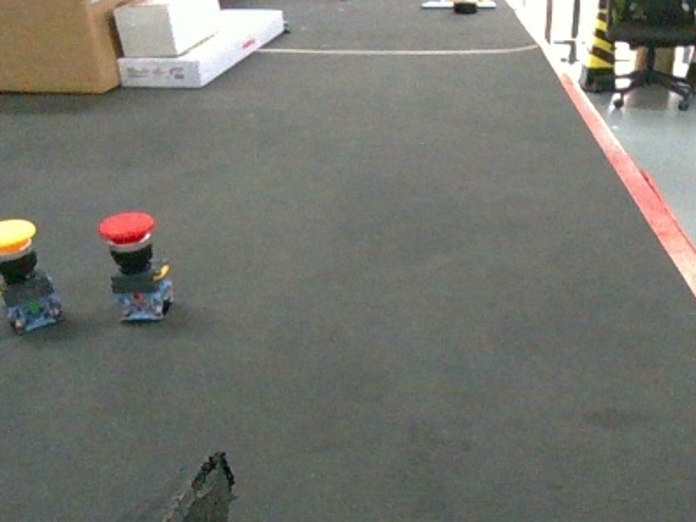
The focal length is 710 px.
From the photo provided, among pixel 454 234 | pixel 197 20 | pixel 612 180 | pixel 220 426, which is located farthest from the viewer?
pixel 197 20

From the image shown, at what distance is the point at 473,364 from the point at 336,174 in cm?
41.5

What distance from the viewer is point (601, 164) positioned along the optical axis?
856 mm

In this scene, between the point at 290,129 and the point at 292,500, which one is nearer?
the point at 292,500

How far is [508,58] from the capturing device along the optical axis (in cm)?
140.7

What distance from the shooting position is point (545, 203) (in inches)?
29.71

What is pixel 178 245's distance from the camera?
696 mm

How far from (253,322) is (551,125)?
0.616 meters

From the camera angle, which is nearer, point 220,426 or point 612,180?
point 220,426

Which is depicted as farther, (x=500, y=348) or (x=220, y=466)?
(x=500, y=348)

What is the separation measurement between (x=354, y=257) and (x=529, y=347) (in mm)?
209

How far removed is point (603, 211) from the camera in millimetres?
728

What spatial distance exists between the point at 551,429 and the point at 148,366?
0.917 feet

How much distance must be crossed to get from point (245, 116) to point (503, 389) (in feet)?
2.428

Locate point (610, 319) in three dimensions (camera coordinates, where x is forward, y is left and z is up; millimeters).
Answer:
(534, -206, -45)

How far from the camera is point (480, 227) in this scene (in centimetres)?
70.4

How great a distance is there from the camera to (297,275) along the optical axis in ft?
2.056

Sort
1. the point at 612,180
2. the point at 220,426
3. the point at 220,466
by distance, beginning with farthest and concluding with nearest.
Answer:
the point at 612,180
the point at 220,426
the point at 220,466

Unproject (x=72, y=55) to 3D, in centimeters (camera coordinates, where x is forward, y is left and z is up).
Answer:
(120.2, 42.6, 32.0)

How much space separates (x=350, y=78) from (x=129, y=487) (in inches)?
39.22

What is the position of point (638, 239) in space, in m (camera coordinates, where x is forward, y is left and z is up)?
(0.662, -0.282, 0.021)

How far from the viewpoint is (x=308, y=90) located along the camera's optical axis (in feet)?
3.979

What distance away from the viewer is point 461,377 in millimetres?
477
